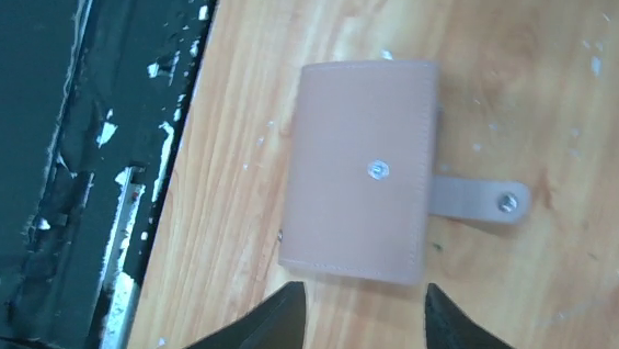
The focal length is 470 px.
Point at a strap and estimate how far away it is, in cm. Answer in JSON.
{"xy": [494, 202], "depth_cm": 24.4}
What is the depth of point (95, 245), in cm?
26.7
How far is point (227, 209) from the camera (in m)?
0.265
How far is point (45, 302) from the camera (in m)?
0.267
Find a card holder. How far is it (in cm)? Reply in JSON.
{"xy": [365, 192], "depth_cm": 22.5}
